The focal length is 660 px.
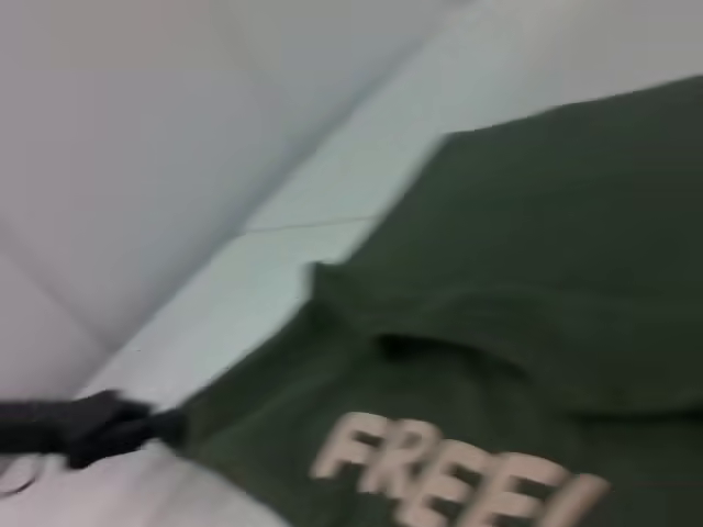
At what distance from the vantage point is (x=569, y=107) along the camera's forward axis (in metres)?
0.622

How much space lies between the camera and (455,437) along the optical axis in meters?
0.380

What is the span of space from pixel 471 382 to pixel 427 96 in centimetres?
58.4

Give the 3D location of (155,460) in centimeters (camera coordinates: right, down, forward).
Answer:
(-17.3, 16.8, 57.5)

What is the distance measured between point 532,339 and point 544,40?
0.536 meters

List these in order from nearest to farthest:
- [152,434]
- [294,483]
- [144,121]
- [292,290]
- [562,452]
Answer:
1. [562,452]
2. [294,483]
3. [152,434]
4. [292,290]
5. [144,121]

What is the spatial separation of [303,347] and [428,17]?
2.606 ft

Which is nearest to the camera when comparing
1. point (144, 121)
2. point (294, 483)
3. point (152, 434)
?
point (294, 483)

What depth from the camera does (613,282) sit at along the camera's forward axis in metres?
0.399

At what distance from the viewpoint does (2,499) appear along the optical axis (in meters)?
0.708

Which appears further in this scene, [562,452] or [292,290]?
[292,290]

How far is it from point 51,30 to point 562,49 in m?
0.610

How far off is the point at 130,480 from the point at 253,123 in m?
0.569

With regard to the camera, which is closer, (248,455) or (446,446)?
(446,446)

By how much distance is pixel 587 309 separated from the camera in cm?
39.5

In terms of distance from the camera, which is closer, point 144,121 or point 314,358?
point 314,358

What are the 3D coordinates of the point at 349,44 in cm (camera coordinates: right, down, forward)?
(-1.3, -35.2, 106.7)

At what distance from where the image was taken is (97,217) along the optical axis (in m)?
0.869

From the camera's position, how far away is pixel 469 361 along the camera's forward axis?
0.423m

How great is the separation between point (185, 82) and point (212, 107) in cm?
4.9

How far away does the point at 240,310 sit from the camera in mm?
714

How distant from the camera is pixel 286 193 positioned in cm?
93.6

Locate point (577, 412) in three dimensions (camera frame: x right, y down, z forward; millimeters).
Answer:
(111, 75, 341)
